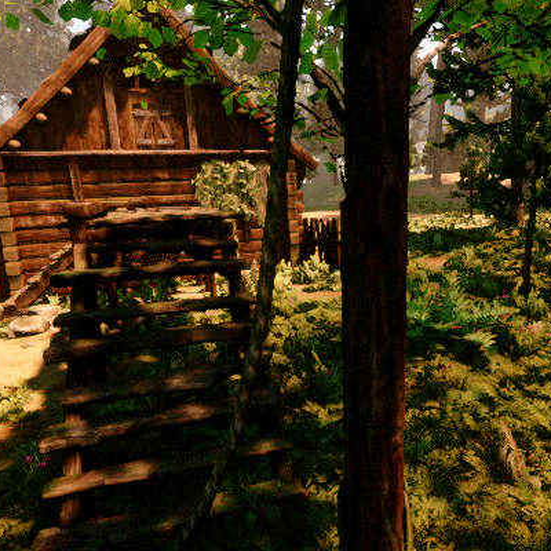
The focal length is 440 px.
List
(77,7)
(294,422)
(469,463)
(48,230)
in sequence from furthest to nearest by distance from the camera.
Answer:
(48,230), (294,422), (469,463), (77,7)

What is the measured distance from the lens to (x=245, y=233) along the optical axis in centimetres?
1356

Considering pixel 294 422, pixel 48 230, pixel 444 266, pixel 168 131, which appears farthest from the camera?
pixel 168 131

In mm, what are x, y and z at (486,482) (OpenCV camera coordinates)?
(1483, 1455, 2948)

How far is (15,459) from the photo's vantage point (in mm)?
3994

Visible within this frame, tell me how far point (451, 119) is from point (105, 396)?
13389 millimetres

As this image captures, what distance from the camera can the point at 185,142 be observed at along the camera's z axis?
12995 millimetres

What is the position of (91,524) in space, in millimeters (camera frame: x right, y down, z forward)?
(-1182, 1615, 2822)

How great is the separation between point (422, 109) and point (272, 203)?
8314cm

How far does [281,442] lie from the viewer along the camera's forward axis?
3.23m

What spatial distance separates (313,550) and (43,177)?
11712mm

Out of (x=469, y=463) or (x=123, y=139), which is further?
(x=123, y=139)

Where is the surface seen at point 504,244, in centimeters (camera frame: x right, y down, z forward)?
(540, -70, 1016)

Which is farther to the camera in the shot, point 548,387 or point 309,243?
point 309,243

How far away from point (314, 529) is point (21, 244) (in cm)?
1159

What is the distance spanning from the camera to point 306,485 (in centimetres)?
304

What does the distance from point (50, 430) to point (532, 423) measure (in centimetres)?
377

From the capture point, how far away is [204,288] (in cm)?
1166

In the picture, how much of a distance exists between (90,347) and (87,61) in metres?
10.4

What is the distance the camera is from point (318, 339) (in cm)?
538

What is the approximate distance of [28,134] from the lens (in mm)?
11751

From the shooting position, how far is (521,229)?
12.2 metres
